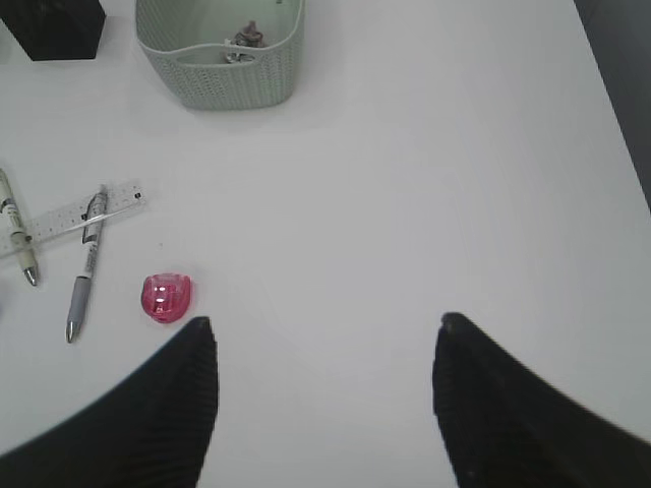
<question>Pulling the pink sharpener to centre it in the picture: is the leading edge its left or right side?</question>
<answer>right</answer>
<question>Suppose the photo fades out column by column, beginning on the left. Is the pink sharpener gone before the middle of the picture?</question>
<answer>yes</answer>
